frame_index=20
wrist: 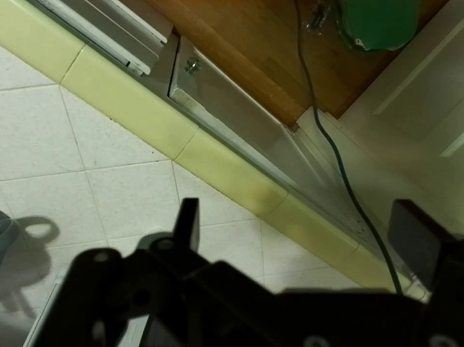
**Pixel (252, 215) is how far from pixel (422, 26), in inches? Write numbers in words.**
Forty-seven inches.

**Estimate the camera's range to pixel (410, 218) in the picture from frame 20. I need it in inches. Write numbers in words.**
Six inches.

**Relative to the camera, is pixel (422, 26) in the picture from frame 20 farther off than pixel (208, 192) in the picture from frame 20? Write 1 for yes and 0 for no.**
1

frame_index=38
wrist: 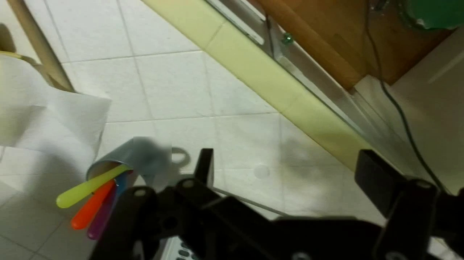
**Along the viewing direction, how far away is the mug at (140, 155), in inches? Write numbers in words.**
Seventeen inches.

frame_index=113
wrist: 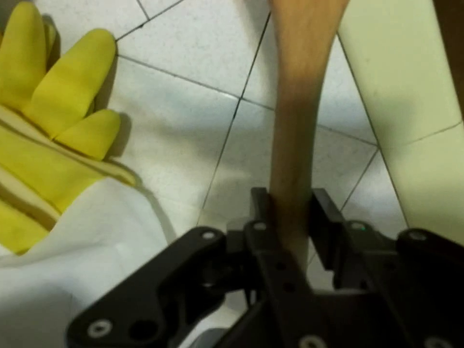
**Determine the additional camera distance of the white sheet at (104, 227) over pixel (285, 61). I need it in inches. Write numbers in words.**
Six inches.

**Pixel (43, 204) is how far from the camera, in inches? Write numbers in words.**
Twelve inches.

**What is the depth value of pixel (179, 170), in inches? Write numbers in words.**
Twelve inches.

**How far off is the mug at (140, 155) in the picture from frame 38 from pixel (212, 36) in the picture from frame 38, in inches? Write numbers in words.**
Eight inches.

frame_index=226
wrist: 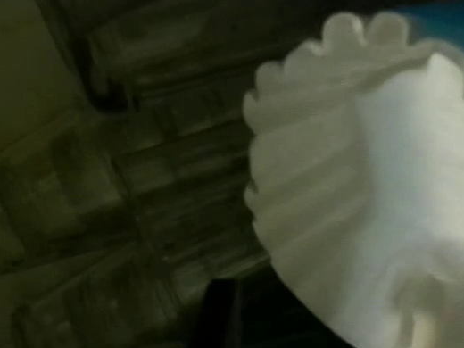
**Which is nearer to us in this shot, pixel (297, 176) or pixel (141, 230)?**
Pixel (297, 176).

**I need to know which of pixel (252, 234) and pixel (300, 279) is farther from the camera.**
Pixel (252, 234).

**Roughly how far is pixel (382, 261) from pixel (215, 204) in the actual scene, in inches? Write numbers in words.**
Five inches.

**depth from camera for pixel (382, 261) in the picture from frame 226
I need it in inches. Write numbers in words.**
Nine inches.

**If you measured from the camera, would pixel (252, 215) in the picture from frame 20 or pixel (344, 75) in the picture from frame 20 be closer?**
Pixel (252, 215) in the picture from frame 20.

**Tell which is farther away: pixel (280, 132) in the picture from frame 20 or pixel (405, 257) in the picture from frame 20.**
Pixel (280, 132) in the picture from frame 20.

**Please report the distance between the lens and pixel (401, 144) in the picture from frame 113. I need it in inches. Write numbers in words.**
Ten inches.

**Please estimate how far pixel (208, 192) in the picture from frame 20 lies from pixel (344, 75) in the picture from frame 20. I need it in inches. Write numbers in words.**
Forty-two inches.

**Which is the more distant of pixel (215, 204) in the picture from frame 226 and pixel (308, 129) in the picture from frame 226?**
Pixel (215, 204) in the picture from frame 226.

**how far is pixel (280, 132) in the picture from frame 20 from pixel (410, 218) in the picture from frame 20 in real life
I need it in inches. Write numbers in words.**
Thirty-nine inches.

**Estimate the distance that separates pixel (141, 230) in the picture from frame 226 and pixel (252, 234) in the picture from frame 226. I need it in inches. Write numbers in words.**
Two inches.

